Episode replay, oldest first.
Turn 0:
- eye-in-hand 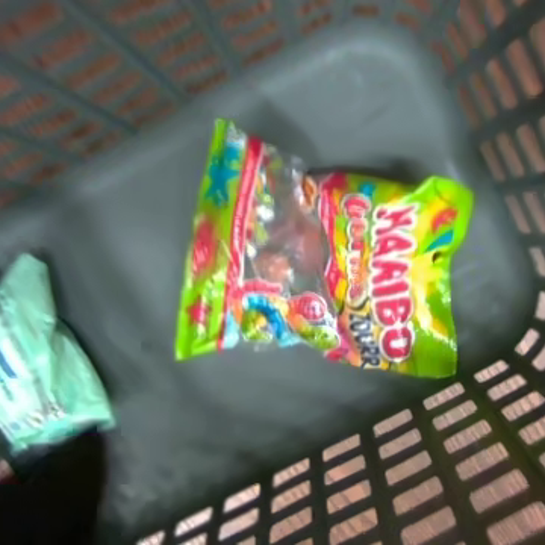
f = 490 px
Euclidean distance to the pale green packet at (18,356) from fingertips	26.5 cm
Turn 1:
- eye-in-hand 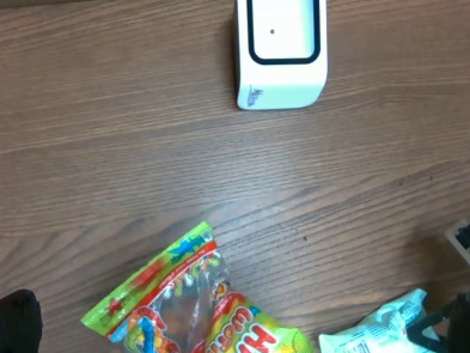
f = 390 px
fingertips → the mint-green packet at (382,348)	32.7 cm
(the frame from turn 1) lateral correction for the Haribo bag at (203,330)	left
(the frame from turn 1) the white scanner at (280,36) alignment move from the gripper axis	4.0 cm to the right; 2.8 cm up
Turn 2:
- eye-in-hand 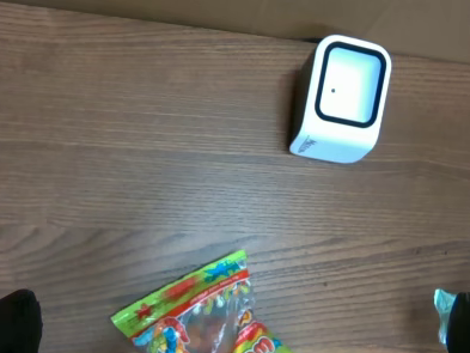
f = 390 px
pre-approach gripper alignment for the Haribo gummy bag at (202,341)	3.4 cm to the left; 22.7 cm down
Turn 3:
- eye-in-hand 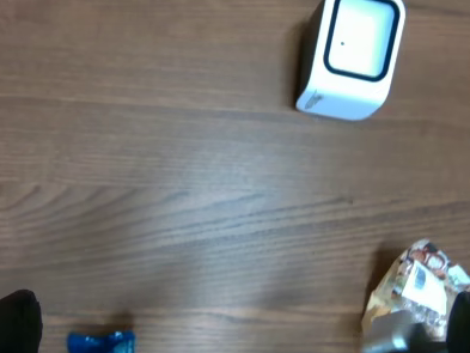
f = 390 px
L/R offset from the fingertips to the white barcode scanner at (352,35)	11.4 cm to the right
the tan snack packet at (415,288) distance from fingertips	36.1 cm
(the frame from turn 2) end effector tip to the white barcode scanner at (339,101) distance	35.9 cm
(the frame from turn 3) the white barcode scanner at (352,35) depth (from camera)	39.4 cm
